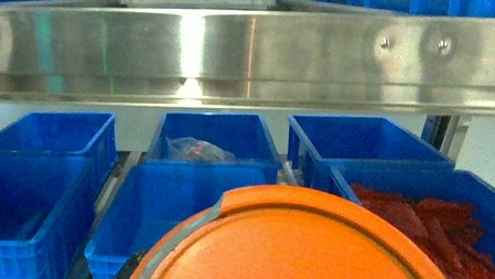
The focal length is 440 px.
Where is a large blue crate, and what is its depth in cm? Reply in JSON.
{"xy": [376, 145], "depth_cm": 153.6}
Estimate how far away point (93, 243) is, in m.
0.759
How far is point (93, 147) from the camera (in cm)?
122.4
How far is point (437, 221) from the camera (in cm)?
98.1
